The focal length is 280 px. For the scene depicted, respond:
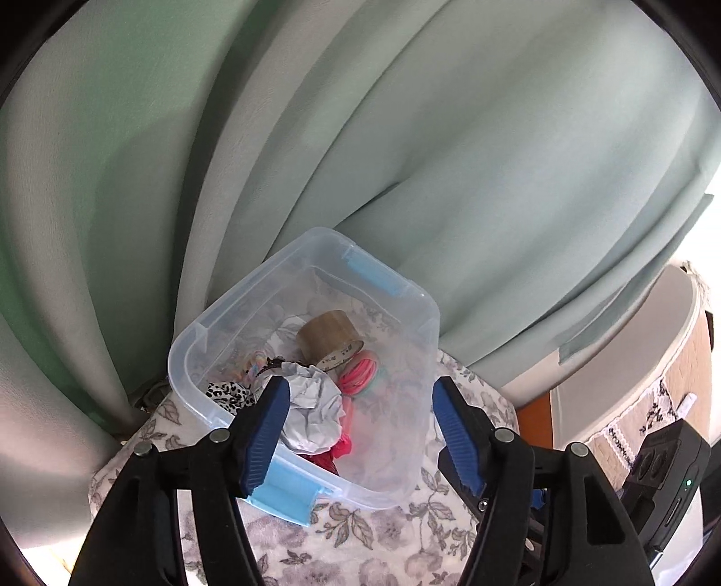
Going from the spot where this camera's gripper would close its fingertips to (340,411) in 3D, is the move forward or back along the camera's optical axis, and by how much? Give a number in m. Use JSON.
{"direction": "forward", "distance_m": 0.117}

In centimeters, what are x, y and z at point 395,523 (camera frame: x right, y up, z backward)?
(4.4, -26.3, -26.4)

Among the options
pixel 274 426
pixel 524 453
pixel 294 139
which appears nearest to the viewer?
pixel 524 453

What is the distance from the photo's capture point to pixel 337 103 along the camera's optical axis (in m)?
0.233

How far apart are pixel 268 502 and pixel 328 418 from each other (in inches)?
4.18

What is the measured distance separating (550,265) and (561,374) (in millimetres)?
279

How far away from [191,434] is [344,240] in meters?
0.288

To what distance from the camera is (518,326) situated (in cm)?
40.6

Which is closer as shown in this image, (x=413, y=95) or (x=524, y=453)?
(x=524, y=453)

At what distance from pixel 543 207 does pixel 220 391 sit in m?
0.440

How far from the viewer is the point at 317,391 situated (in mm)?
237

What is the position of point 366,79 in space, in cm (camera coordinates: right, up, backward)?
(0.7, 24.8, -22.1)

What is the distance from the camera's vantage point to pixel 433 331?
30.4 centimetres

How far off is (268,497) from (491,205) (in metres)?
0.394

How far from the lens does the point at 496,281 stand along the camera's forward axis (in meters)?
0.391

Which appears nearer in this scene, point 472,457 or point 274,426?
point 472,457

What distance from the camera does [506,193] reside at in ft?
0.994

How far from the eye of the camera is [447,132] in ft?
0.923

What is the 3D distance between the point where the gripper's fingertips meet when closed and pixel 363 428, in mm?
238

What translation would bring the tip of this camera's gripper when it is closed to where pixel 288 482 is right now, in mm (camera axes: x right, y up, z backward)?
(-46, -77, -20)

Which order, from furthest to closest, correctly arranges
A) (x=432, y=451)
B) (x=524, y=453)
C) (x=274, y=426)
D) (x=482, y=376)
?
1. (x=482, y=376)
2. (x=432, y=451)
3. (x=274, y=426)
4. (x=524, y=453)

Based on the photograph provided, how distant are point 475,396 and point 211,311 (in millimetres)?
498

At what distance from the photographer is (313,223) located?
37.7cm

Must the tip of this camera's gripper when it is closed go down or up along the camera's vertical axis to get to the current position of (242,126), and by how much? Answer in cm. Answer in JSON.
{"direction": "up", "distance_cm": 17.5}

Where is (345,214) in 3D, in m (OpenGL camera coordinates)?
(-0.020, 0.136, -0.377)

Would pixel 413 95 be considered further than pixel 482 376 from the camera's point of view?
No

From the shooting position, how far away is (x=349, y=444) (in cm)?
26.2
